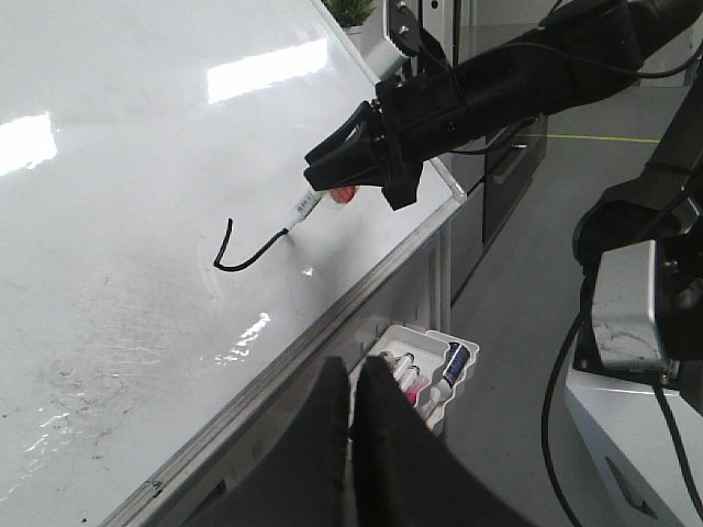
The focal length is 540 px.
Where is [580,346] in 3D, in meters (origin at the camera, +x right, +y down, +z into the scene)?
(0.236, 0.108, 0.563)

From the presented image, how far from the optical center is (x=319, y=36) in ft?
2.274

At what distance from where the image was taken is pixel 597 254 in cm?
50.6

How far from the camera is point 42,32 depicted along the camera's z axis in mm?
423

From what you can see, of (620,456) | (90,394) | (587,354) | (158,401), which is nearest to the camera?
(90,394)

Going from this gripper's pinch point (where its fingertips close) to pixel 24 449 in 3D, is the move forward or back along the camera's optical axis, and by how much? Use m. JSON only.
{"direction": "forward", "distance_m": 0.184}

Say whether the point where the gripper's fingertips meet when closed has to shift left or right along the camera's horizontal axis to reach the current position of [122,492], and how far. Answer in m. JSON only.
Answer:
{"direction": "left", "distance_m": 0.135}

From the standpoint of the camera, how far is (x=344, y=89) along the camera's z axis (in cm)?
68.0

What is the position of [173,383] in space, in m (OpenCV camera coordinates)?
(-0.122, 0.097, 0.372)

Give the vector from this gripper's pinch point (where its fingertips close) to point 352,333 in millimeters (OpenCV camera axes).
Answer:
(0, 73, 512)

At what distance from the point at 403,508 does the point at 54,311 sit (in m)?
0.340

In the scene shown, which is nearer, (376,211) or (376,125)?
(376,125)

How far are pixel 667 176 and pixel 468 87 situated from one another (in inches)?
9.38

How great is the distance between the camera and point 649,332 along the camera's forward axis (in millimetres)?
196

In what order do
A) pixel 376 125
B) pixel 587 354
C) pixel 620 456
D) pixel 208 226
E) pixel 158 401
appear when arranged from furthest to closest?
pixel 587 354, pixel 620 456, pixel 208 226, pixel 376 125, pixel 158 401

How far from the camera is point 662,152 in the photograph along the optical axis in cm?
50.7

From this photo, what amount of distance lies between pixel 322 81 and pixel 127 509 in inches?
19.49

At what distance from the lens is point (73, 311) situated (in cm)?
35.1

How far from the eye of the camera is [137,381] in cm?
35.7

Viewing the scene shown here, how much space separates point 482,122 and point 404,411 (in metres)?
0.330

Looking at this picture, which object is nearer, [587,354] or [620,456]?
[620,456]

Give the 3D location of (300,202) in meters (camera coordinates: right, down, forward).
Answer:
(-0.049, -0.037, 0.509)

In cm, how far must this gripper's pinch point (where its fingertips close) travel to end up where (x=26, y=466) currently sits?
26.9

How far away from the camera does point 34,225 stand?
35.8 cm

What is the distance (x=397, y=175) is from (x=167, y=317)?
195mm

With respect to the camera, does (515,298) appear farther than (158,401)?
Yes

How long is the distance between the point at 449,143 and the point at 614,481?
0.368m
